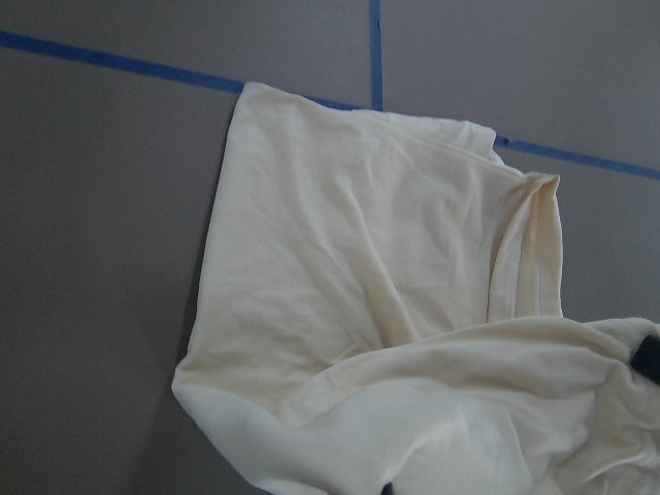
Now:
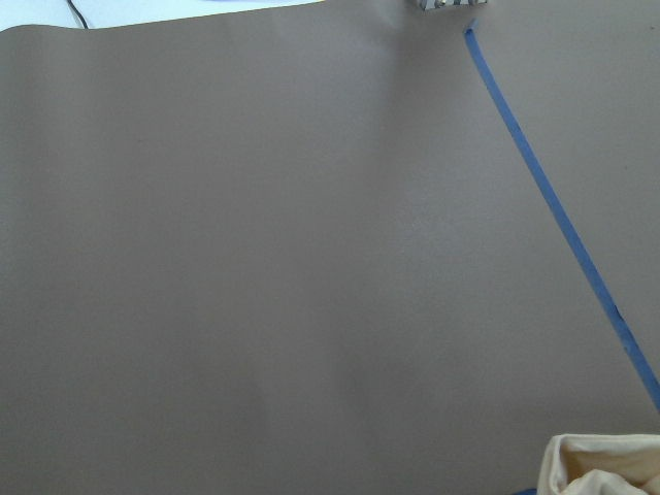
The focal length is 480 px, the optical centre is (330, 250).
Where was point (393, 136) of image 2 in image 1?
out of view
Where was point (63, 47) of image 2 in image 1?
out of view
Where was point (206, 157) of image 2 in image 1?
out of view
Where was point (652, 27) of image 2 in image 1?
out of view
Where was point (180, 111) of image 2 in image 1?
out of view
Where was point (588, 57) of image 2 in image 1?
out of view
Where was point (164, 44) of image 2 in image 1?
out of view
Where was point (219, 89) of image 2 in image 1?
out of view
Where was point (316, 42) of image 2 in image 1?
out of view
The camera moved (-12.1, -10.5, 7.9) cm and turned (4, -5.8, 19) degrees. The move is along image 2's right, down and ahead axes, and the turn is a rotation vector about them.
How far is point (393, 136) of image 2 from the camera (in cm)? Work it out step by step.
In image 1: out of view, so can't triangulate
Depth ~ 36.3 cm
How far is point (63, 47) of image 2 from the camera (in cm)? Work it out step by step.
In image 1: out of view, so can't triangulate
Depth ~ 37.1 cm
